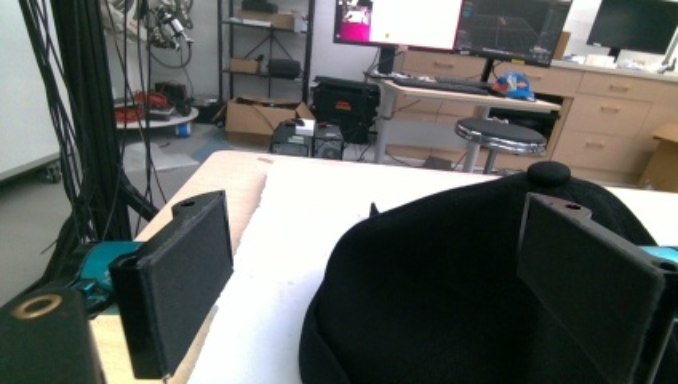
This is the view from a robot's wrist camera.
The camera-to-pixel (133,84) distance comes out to eight feet.
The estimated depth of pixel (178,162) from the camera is seven feet.
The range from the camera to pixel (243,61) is ten feet.
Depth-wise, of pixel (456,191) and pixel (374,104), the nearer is pixel (456,191).
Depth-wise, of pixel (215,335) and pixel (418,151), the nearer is pixel (215,335).
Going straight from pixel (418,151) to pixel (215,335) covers nine feet.
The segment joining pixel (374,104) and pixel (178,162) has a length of five feet.
